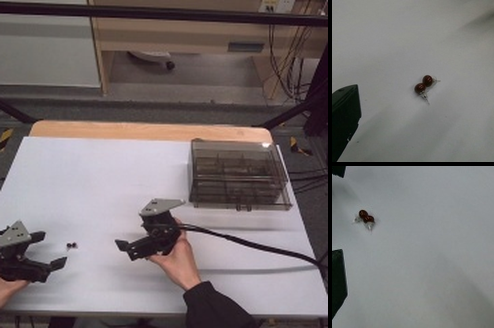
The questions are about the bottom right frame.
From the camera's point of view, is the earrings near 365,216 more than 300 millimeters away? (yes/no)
no
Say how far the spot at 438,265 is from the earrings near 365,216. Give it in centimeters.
about 9.9 centimeters
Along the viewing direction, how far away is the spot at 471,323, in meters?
about 0.143 meters
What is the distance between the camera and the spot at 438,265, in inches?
about 6.9 inches
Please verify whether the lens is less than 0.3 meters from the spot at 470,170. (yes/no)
yes
